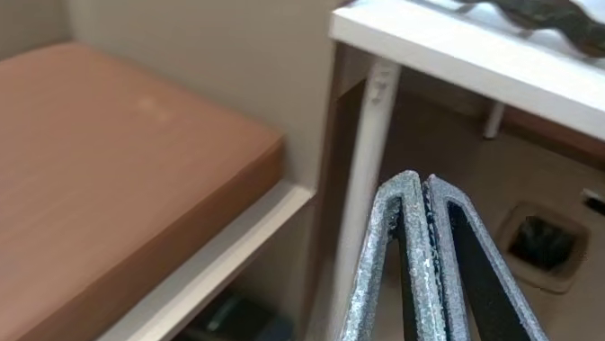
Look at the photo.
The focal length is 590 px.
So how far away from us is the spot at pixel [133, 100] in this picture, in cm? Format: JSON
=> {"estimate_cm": 89.6}
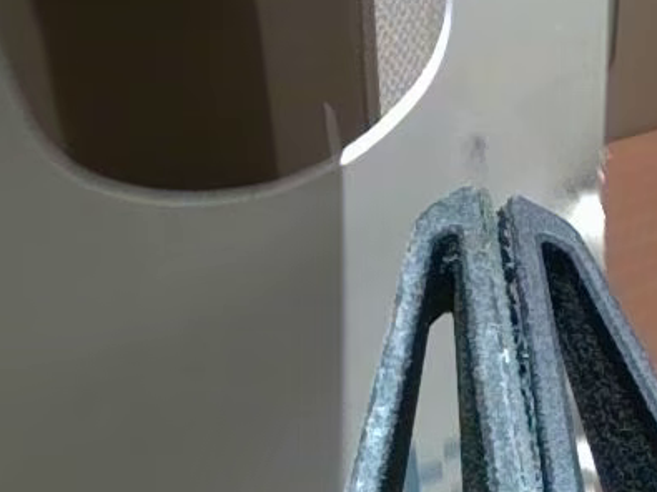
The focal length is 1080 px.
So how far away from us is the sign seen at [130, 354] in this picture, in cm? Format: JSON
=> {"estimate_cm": 12.1}
